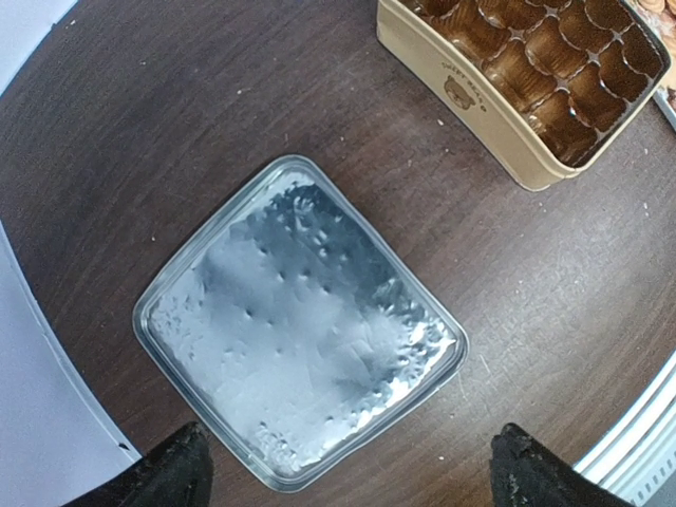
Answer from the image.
[request] What's the 3D distance the point at column 367, row 416 to the point at column 100, row 95? In inches, please.
[reply] 14.1
[request] What's the camera depth reading for the point at column 367, row 416? In inches, please.
[reply] 9.2
[request] What is the distance between the point at column 488, row 53 and the point at column 600, row 365, measured point to point? In inches, please.
[reply] 10.0
